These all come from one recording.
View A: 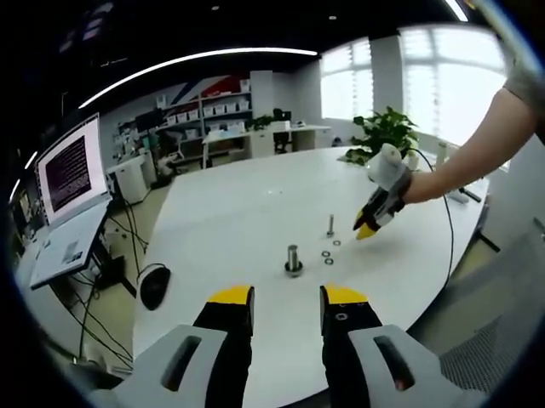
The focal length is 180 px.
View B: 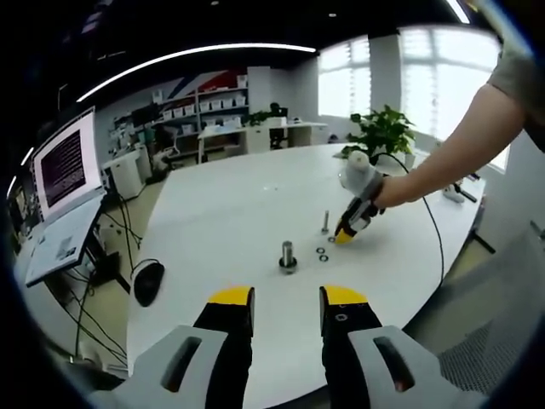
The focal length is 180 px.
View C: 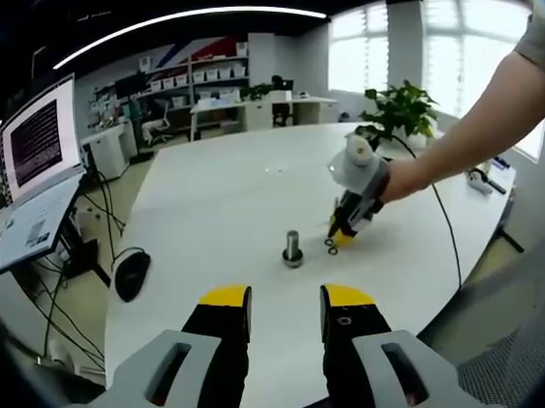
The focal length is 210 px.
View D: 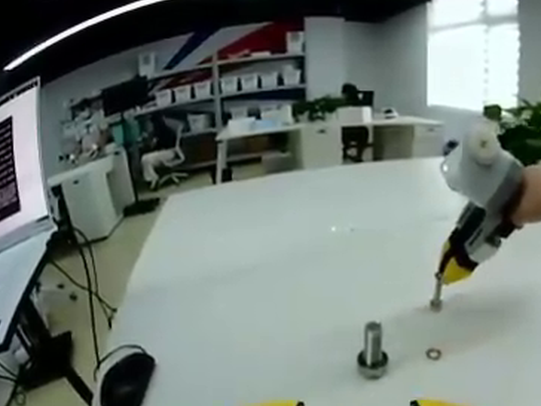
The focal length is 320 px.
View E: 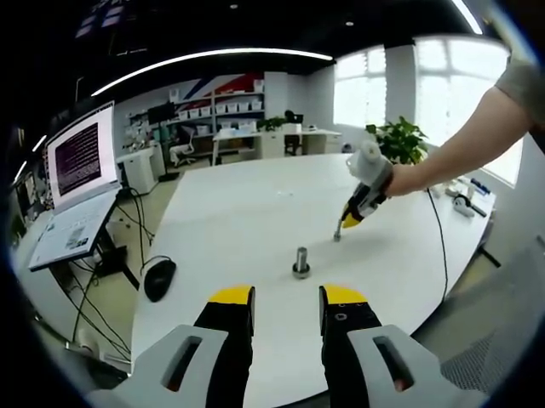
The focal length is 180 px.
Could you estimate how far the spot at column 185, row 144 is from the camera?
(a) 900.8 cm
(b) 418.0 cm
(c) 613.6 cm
(b)
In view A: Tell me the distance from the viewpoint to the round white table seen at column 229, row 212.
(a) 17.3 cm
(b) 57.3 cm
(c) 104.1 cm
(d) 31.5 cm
(b)
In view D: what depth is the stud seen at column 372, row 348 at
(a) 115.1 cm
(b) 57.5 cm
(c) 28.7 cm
(c)
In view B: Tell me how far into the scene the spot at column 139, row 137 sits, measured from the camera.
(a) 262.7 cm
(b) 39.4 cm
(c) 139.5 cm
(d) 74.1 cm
(a)
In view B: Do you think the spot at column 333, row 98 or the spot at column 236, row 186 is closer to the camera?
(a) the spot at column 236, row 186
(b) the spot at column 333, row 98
(a)
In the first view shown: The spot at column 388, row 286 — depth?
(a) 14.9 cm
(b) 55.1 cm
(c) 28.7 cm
(c)
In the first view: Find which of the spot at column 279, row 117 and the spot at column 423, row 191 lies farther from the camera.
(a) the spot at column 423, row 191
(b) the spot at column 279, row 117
(b)
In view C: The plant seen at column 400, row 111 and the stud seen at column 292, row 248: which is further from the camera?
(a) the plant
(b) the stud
(a)
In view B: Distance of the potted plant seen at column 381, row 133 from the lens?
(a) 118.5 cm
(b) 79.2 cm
(b)
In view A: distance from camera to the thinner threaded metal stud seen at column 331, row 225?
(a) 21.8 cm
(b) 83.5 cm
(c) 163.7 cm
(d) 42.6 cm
(d)
